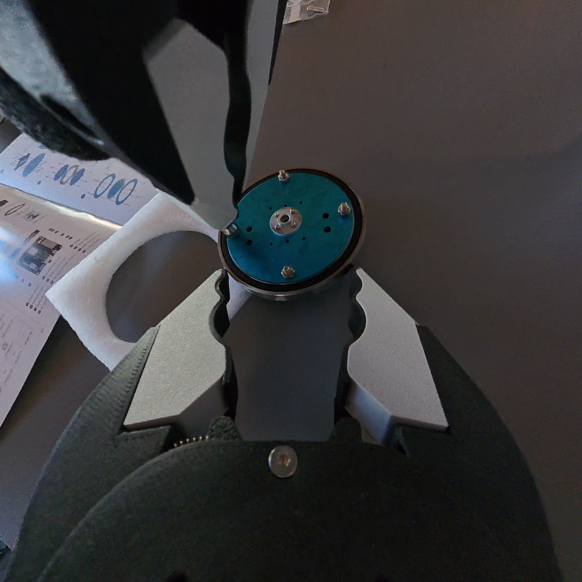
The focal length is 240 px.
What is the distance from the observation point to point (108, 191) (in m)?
0.242

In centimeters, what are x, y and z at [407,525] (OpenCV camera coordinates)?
(2.0, 4.0, 4.2)

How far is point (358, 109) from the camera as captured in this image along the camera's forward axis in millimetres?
210

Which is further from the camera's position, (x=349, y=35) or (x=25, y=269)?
(x=349, y=35)

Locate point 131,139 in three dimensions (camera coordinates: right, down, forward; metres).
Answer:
(-0.032, -0.031, 0.049)

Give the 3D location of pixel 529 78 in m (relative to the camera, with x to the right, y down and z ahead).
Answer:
(0.178, -0.158, 0.182)

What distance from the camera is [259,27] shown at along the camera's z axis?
73mm

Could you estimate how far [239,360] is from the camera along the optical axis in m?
0.155

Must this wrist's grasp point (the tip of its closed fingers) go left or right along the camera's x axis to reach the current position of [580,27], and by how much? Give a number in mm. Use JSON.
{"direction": "right", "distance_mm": 223}

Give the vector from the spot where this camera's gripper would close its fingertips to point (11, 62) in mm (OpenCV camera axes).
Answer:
(-40, -19, -117)

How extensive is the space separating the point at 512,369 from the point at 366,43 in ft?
1.006

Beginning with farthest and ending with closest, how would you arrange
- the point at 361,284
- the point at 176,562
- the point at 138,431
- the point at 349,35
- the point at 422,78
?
the point at 349,35 → the point at 422,78 → the point at 361,284 → the point at 138,431 → the point at 176,562

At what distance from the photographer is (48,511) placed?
0.154ft

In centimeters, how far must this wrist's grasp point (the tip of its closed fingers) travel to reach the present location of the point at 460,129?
16.6

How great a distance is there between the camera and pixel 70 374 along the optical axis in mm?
177

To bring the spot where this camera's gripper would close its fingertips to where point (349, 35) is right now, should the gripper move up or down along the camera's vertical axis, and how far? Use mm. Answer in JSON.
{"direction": "up", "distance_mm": 246}

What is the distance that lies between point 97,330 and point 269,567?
0.170 meters

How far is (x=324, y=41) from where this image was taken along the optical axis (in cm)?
25.4

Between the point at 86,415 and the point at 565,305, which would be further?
the point at 565,305

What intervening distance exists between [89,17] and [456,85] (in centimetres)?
26.1

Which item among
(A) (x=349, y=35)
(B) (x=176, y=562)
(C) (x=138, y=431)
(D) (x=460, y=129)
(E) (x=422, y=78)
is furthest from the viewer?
(A) (x=349, y=35)

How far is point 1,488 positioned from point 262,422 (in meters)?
0.182

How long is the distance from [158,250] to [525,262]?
0.825 ft

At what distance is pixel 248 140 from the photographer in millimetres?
103

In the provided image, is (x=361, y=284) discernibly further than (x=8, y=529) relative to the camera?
No

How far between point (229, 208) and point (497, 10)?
0.311m

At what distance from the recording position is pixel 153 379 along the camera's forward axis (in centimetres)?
7.1
